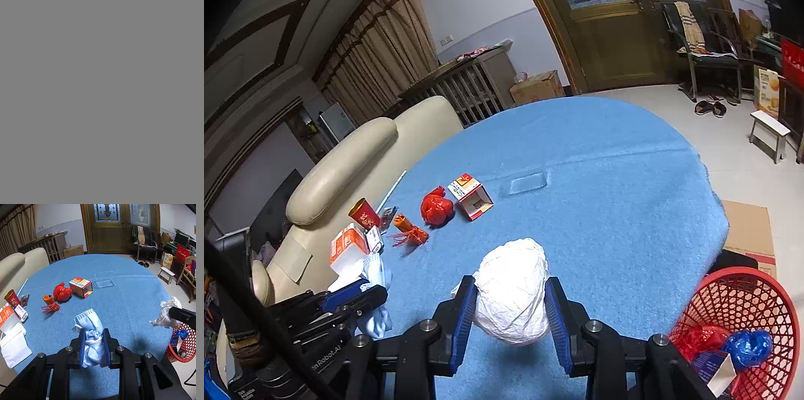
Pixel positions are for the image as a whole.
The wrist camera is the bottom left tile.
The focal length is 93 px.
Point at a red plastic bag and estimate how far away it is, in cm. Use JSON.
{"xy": [62, 293], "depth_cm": 31.3}
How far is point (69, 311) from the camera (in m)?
0.306
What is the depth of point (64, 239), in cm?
187.4
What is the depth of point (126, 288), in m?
0.354
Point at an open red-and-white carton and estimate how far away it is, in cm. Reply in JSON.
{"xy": [81, 287], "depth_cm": 31.3}
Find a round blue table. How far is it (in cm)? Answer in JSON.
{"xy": [123, 297], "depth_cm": 32.3}
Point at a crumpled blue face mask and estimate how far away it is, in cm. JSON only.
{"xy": [91, 323], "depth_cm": 11.8}
